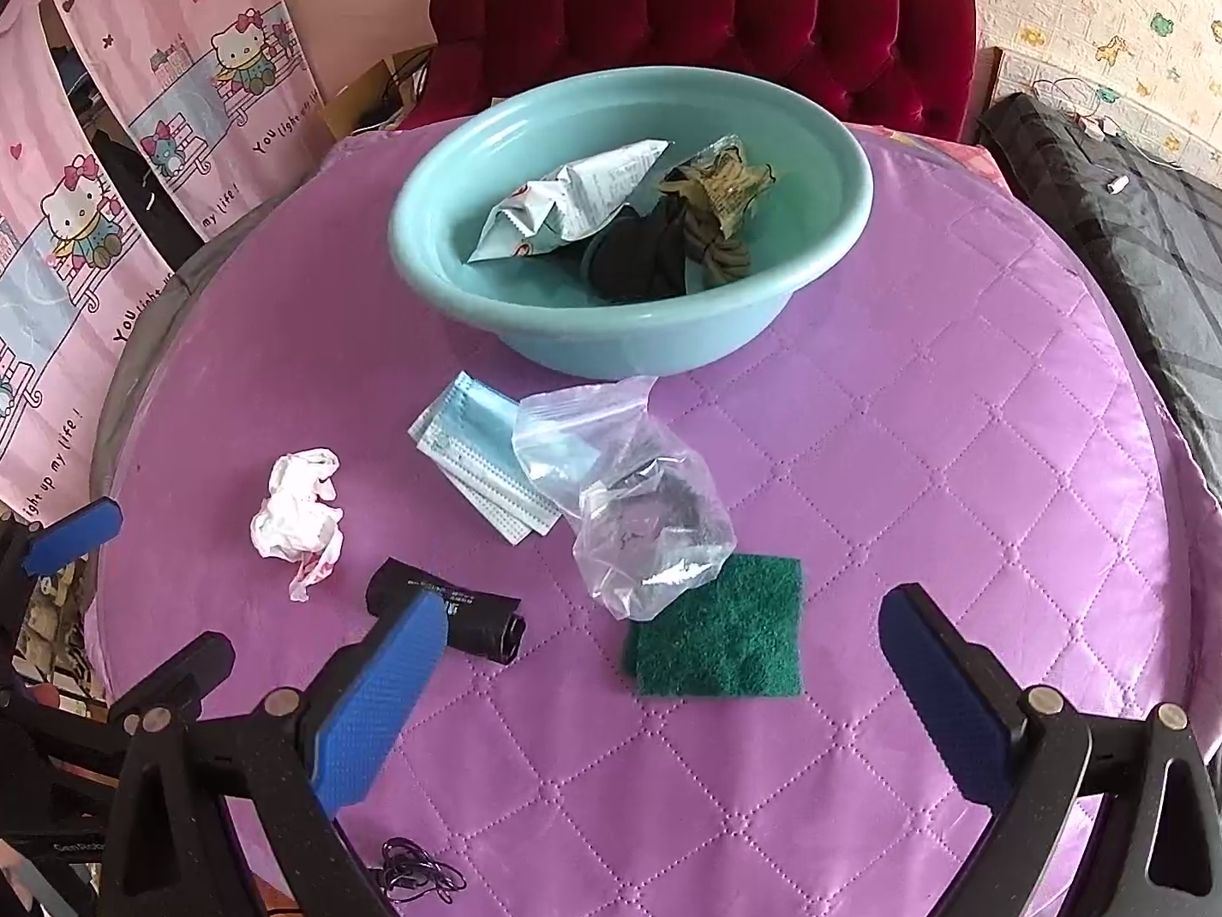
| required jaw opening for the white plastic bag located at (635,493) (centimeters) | 5.9 |
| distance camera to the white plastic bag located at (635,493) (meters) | 0.205 |
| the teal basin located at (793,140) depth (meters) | 0.294 |
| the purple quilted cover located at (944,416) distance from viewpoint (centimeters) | 26.4 |
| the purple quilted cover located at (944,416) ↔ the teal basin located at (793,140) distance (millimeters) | 195 |
